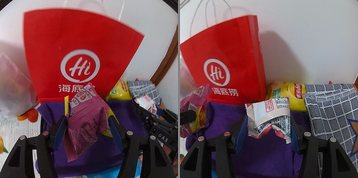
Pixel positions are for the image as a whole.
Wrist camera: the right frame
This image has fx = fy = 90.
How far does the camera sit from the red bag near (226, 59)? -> 173 millimeters
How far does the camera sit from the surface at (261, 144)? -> 205 millimeters
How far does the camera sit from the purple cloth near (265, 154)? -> 184 millimeters
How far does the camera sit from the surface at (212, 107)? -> 282 millimeters
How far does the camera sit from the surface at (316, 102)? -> 241 millimeters
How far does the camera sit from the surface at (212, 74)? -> 205 millimeters
